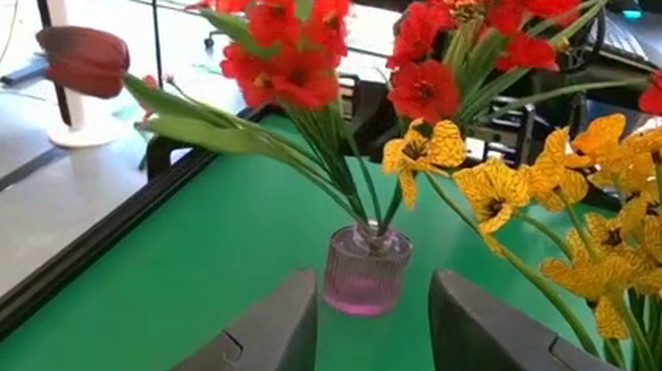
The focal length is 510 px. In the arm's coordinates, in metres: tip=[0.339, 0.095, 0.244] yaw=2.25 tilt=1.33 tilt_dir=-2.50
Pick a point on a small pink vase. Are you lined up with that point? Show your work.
Small pink vase: pixel (364, 266)
Spot straight below the gripper: below the image
Error right in the image ≈ 0.041 m
Error up in the image ≈ 0.230 m
Image right, in the arm's axes = (cos(yaw), sin(yaw)) = (cos(2.25), sin(2.25)) = (-0.628, 0.778)
Image up, in the arm's axes = (-sin(yaw), cos(yaw)) = (-0.778, -0.628)
Move = error right × image right + error up × image up = 0.041 × (-0.628, 0.778) + 0.230 × (-0.778, -0.628) = (-0.205, -0.113) m
New position = tip + move = (0.339, 0.095) + (-0.205, -0.113) = (0.134, -0.018) m
Distance to move = √((-0.205)² + (-0.113)²) = 0.234 m
Lined up (within 0.02 m)? 0.234 ≥ 0.02, so no
